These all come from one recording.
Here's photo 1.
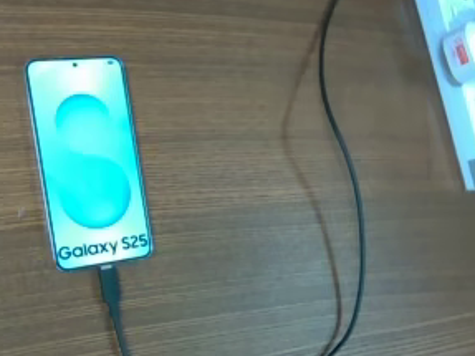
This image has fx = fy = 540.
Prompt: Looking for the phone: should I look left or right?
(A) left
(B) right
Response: (A)

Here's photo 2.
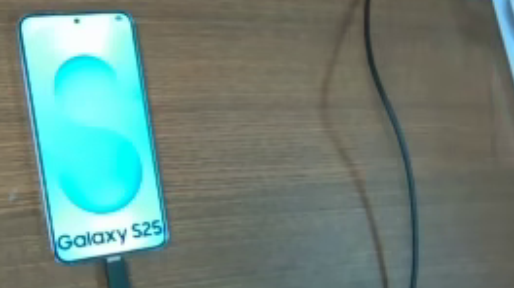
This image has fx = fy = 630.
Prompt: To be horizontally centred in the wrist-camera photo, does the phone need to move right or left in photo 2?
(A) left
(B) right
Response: (B)

